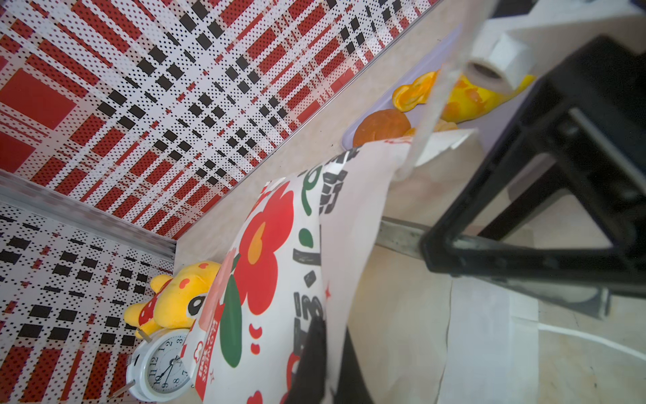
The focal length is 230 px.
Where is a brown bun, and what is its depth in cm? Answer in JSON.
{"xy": [387, 124], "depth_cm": 33.3}
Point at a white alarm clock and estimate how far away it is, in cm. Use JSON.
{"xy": [158, 377], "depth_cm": 30.8}
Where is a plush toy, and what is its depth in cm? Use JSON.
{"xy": [171, 309], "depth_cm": 33.4}
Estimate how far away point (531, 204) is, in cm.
11.6
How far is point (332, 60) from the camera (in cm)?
55.6
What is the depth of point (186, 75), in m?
0.456
